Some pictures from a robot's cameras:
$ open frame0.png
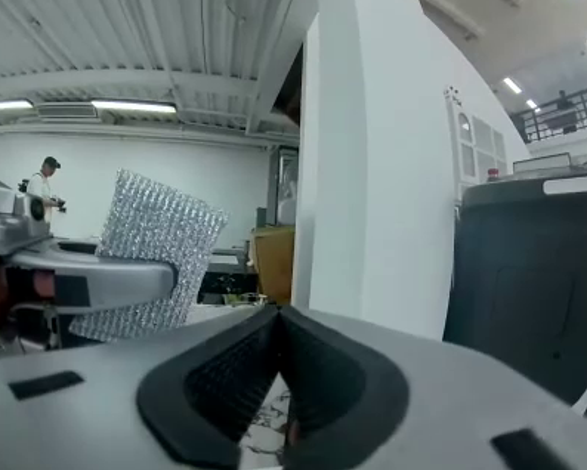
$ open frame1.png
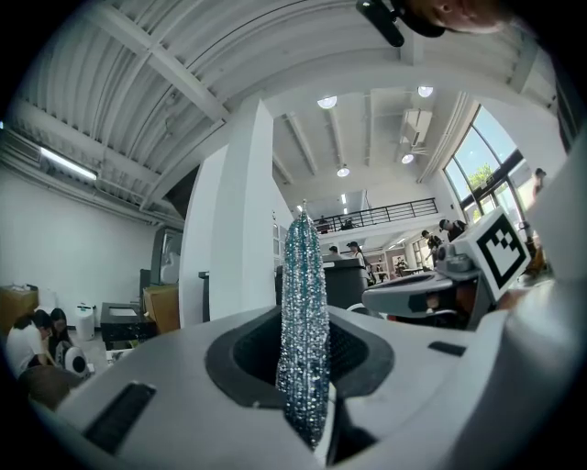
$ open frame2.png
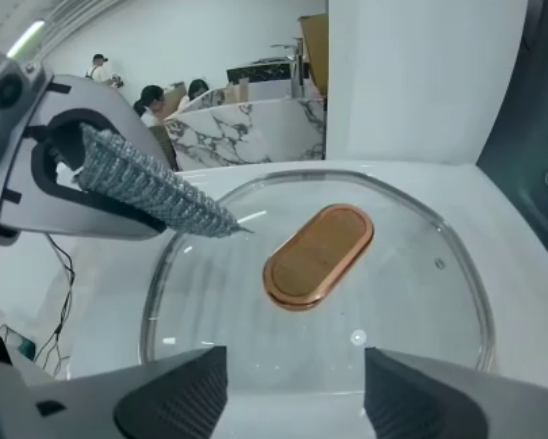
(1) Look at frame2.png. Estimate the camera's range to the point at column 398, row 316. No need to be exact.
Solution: 16 cm.
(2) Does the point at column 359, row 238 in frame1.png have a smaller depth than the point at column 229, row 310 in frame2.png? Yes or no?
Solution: No.
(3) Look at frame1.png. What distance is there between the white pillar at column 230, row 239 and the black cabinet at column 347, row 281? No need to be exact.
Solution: 62 cm.
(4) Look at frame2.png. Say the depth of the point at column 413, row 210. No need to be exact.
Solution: 20 cm.
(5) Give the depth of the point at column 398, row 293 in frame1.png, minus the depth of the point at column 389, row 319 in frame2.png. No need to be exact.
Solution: -5 cm.
